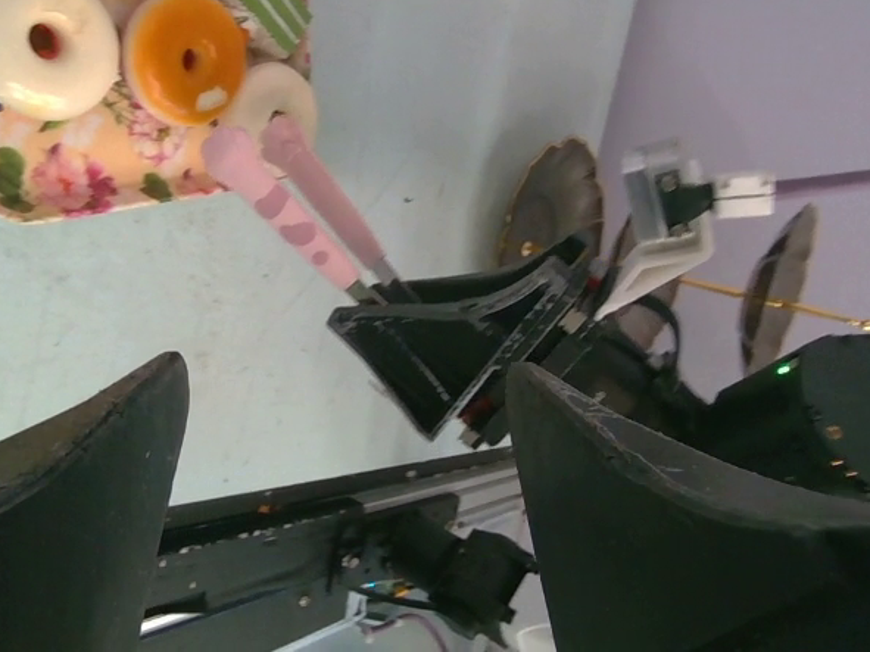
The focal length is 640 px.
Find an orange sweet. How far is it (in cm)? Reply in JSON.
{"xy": [184, 47], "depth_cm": 32.8}
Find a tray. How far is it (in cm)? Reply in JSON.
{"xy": [102, 162], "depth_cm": 34.4}
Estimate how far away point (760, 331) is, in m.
0.524
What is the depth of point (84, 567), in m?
0.091
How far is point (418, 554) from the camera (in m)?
0.604
